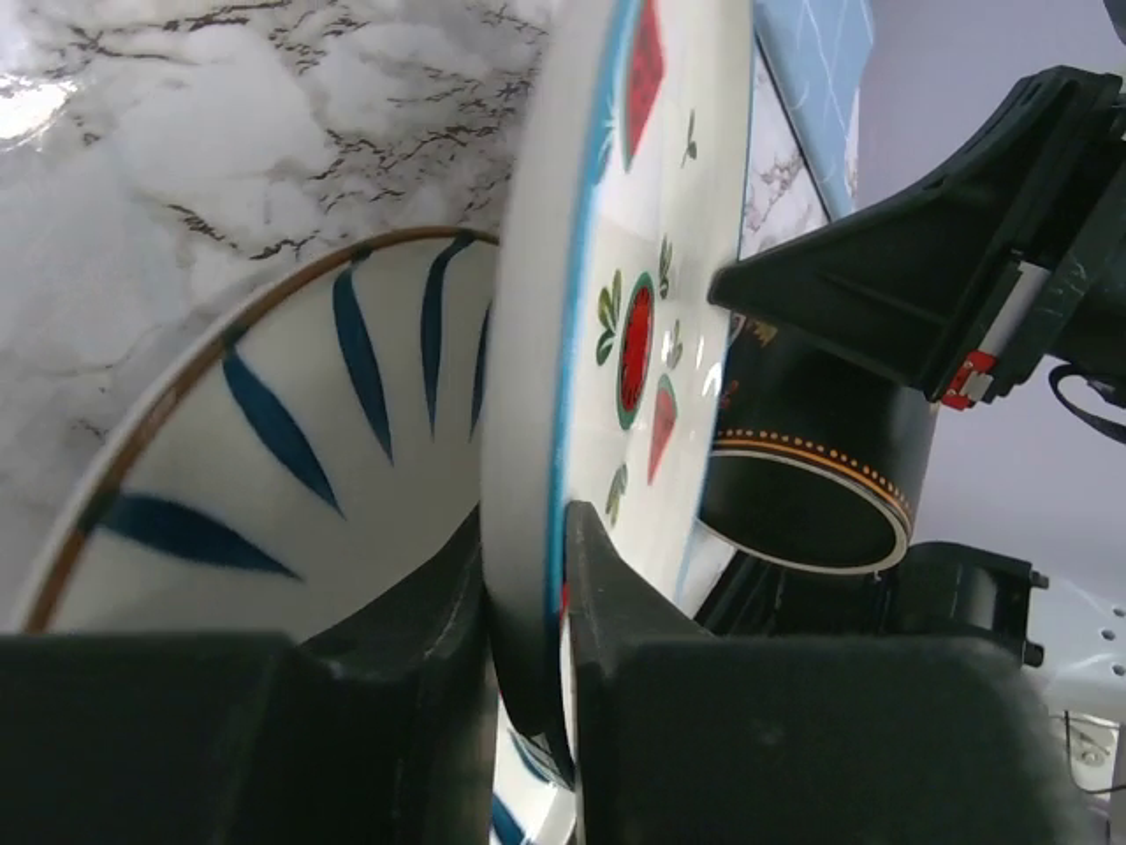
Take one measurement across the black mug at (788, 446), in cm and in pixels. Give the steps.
Actual size ≈ 8.3 cm
Edges: (716, 430), (922, 477)
Apparent size = sqrt((922 - 716)^2 + (477 - 430)^2) = 211 px
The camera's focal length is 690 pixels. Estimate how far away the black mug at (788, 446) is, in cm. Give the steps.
Depth = focal length * actual size / apparent size = 690 * 8.3 / 211 = 27.1 cm
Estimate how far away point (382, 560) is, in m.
0.170
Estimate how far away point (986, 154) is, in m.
0.206
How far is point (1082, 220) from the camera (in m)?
0.197
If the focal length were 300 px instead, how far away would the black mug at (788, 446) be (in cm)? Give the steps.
Depth = focal length * actual size / apparent size = 300 * 8.3 / 211 = 11.8 cm
